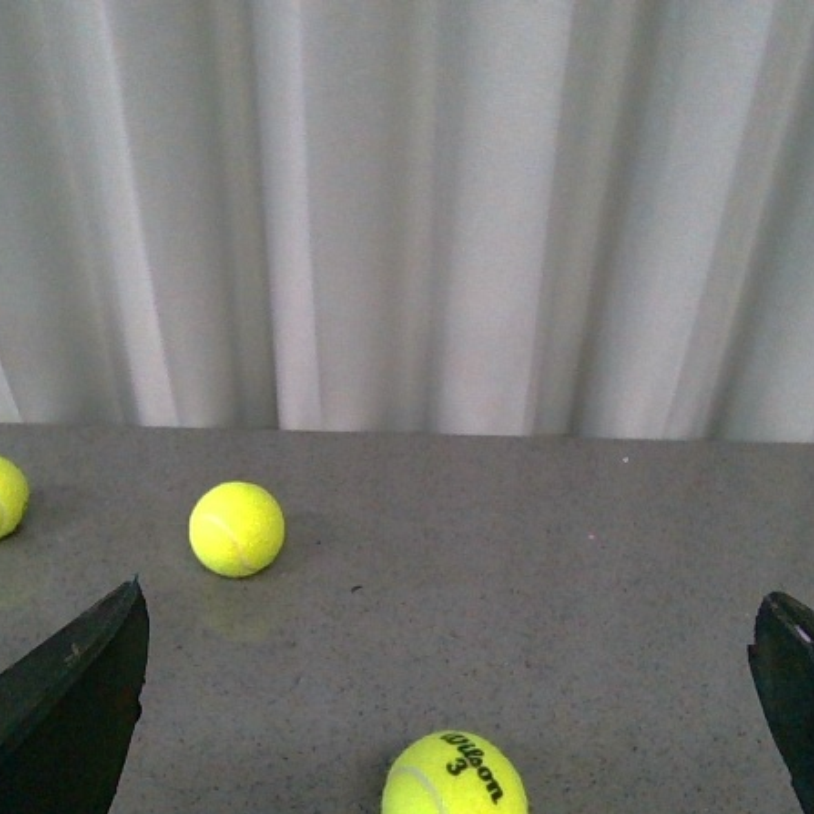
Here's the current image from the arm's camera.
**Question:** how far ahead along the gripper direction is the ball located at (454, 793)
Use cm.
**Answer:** 12.5 cm

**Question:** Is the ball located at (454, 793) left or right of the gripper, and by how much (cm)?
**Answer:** 2.5 cm right

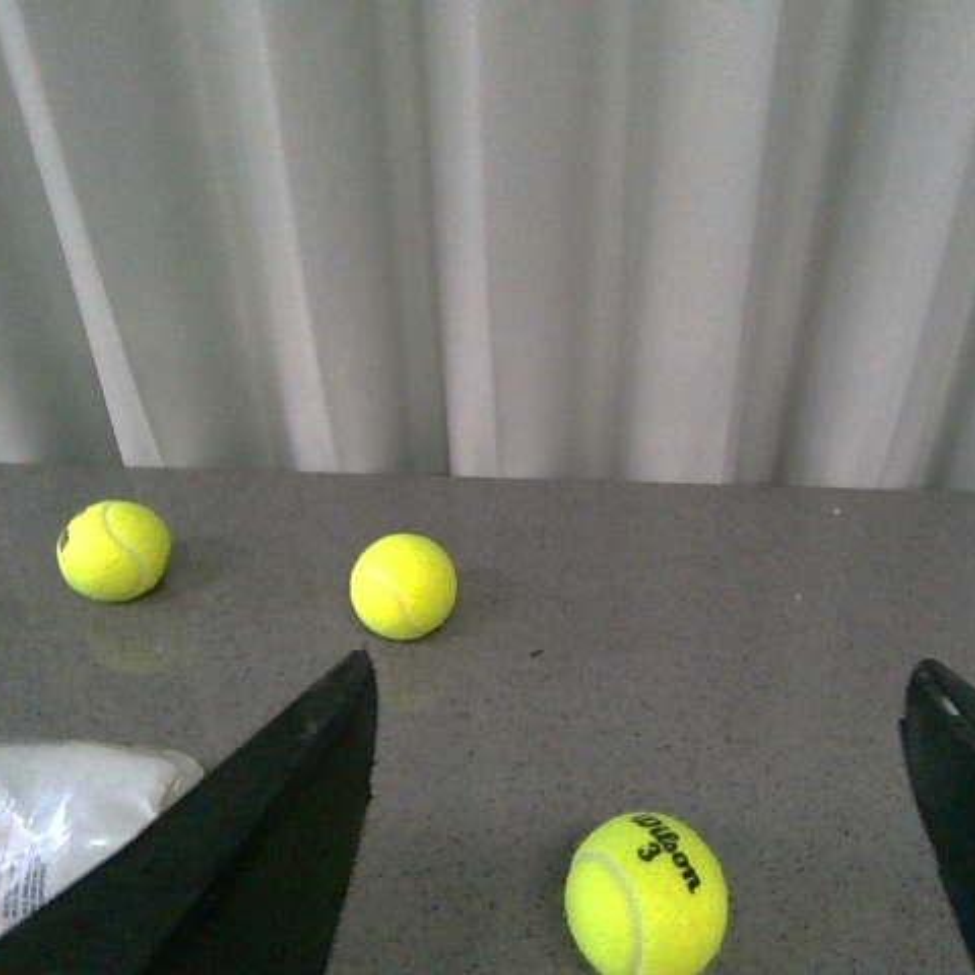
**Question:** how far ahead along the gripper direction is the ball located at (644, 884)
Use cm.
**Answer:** 12.6 cm

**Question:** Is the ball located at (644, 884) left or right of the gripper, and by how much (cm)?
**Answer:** 2.5 cm right

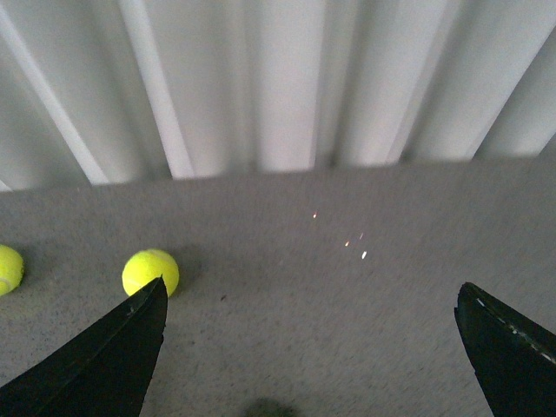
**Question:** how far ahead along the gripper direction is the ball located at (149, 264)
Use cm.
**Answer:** 27.0 cm

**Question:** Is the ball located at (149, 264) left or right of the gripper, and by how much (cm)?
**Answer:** 17.2 cm left

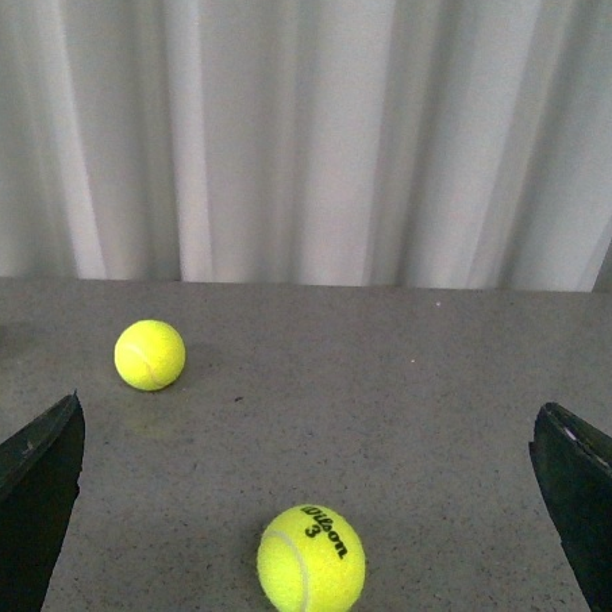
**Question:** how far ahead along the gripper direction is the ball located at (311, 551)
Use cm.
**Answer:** 12.5 cm

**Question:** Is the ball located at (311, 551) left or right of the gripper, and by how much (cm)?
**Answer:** 2.5 cm right

